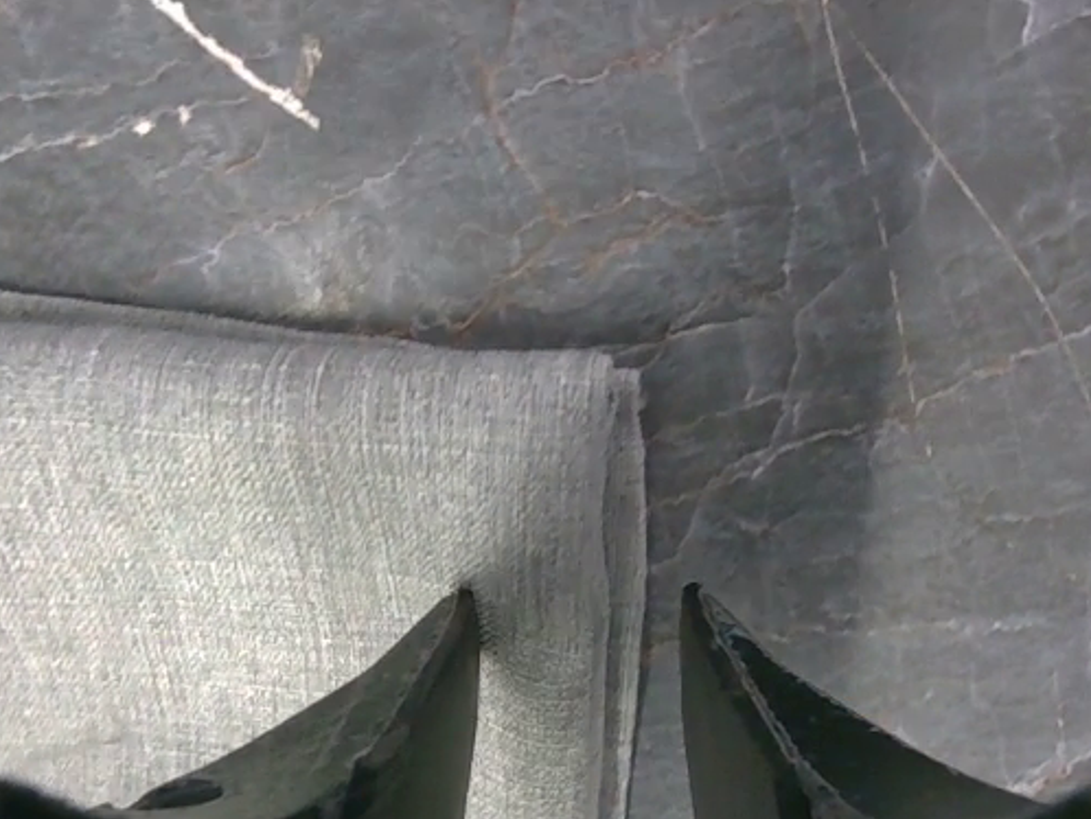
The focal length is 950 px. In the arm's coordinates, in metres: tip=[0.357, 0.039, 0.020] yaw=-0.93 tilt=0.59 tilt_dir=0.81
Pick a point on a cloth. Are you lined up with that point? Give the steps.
Cloth: pixel (62, 526)
Spot straight below the gripper: (583, 597)
Gap right in the image ≈ -0.091 m
Gap up in the image ≈ 0.008 m
Image right, in the arm's axes = (cos(yaw), sin(yaw)) = (cos(-0.93), sin(-0.93)) = (0.598, -0.802)
Image up, in the arm's axes = (-sin(yaw), cos(yaw)) = (0.802, 0.598)
Move = gap right × image right + gap up × image up = -0.091 × (0.598, -0.802) + 0.008 × (0.802, 0.598) = (-0.048, 0.078) m
Target = tip + move = (0.357, 0.039) + (-0.048, 0.078) = (0.309, 0.117) m
Length of the move = √((-0.048)² + 0.078²) = 0.092 m
Lined up (within 0.02 m)? 0.092 ≥ 0.02, so no
